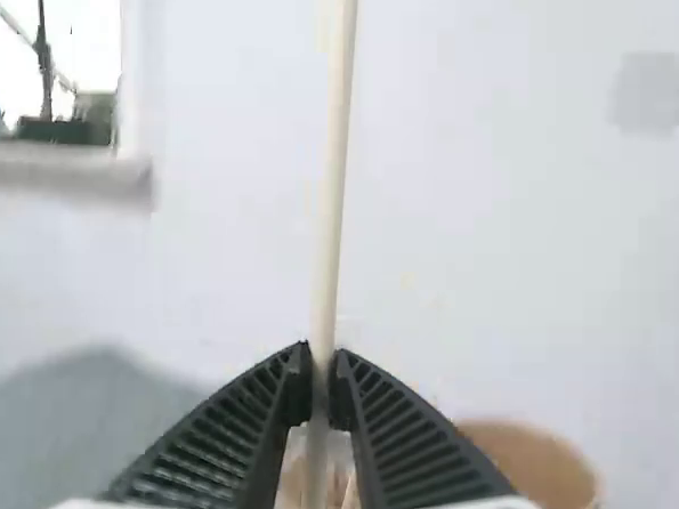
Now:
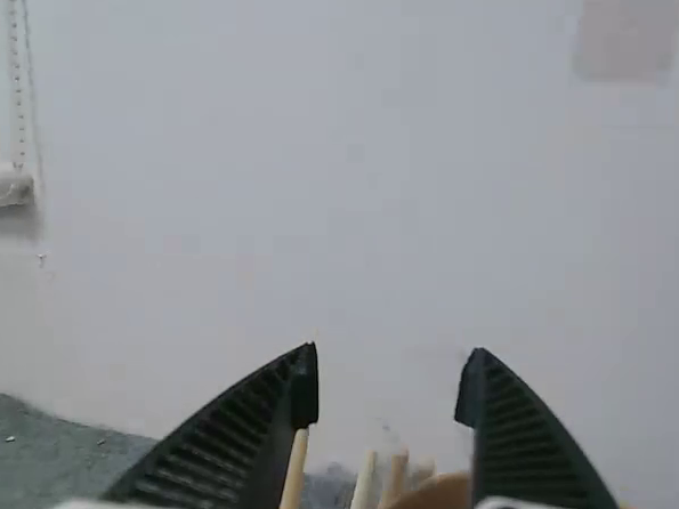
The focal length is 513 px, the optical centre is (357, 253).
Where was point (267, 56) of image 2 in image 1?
[358, 85]
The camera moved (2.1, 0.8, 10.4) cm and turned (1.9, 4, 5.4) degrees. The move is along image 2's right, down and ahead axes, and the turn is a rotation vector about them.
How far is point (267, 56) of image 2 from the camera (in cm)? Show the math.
In image 1: (358, 85)
Lens distortion: small
Corrected for the turn = (358, 85) rotated by (-1.9, -4, -5.4) degrees = (307, 105)
Shift in y = 105 - 56 = 49 px
Pixels from centre = 105 - 253 = -148 px
Depth = (focal length · move down - pixels from centre · move ahead) / shift = (513 · 0.8 - (-148) · 10.4) / 49 = (410.4 - (-1539.2)) / 49 = 1949.6 / 49 = 39.8 cm
